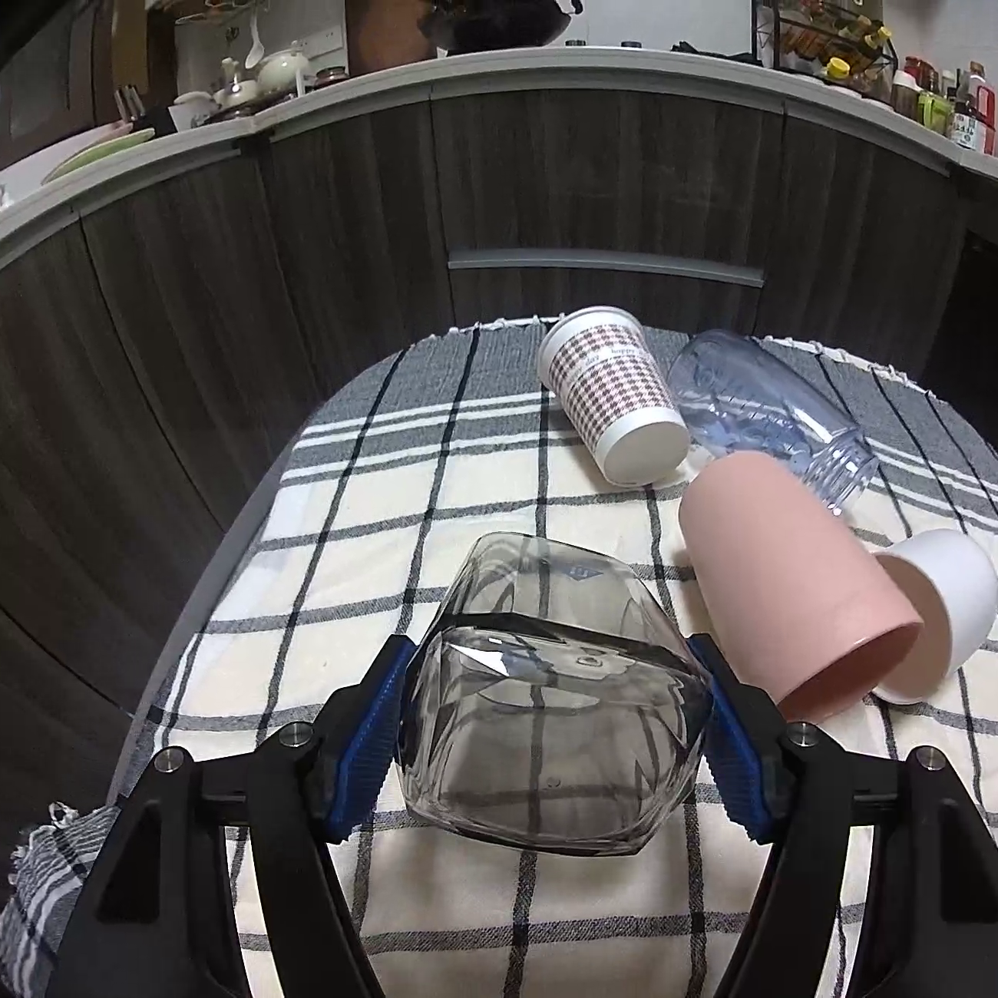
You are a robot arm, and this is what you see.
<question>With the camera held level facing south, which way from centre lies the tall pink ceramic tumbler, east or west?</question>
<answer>West.</answer>
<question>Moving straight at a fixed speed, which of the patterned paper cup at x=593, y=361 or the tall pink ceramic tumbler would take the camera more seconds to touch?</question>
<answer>The patterned paper cup.</answer>
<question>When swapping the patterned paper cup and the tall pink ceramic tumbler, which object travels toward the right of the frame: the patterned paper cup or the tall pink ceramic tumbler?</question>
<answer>The patterned paper cup.</answer>
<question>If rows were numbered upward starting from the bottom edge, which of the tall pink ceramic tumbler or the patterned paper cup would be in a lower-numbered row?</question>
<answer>The tall pink ceramic tumbler.</answer>
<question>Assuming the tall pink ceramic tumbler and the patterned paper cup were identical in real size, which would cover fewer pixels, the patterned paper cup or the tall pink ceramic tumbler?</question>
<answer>The patterned paper cup.</answer>
